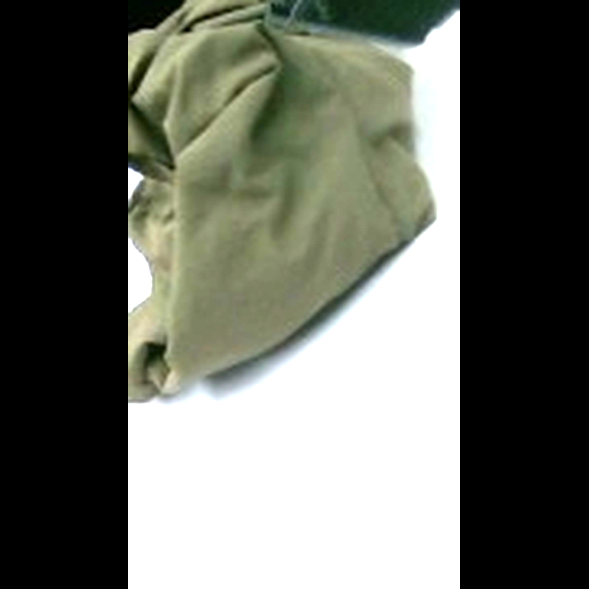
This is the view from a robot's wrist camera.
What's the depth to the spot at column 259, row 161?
Around 29.2 centimeters
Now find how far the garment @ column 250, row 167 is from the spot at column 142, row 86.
Around 6.0 centimeters
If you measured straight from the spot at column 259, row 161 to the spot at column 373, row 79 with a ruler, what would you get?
Around 6.3 centimeters
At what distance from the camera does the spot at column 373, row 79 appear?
Around 31.6 centimeters
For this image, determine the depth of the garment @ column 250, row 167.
Around 29.0 centimeters
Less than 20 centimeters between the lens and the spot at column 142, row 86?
No
